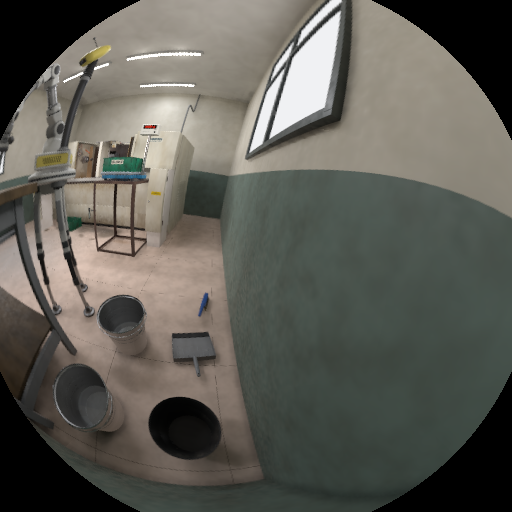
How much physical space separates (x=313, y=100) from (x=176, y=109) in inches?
149.69

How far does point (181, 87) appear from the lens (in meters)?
1.92

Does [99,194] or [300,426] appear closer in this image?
[300,426]

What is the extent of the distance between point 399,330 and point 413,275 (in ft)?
0.23

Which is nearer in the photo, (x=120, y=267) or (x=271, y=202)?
(x=271, y=202)

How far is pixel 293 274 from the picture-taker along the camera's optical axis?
0.42 metres

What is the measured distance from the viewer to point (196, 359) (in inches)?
29.61

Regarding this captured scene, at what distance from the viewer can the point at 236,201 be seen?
61.78 inches

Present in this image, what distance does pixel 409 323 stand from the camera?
0.13 metres

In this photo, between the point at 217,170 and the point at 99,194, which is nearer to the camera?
the point at 99,194

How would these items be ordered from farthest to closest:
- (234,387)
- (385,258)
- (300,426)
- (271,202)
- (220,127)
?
(220,127)
(234,387)
(271,202)
(300,426)
(385,258)

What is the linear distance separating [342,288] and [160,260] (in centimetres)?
178.8

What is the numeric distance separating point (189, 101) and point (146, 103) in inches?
40.71

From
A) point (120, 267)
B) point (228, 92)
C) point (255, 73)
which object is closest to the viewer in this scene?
point (120, 267)

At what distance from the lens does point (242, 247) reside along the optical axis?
103.2 centimetres

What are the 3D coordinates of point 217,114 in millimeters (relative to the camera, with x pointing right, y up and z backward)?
(-814, 2991, -2632)

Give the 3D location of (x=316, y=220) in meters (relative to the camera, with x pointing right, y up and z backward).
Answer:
(0.133, 0.078, -0.350)

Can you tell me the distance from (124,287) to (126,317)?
0.45 metres

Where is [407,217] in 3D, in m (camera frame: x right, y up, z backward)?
(0.191, 0.049, -0.149)

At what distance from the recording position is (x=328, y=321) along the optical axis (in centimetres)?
27.2

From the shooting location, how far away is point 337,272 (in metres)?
0.27

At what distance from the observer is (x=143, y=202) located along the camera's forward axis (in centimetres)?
187.6

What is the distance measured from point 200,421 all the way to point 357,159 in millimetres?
1051
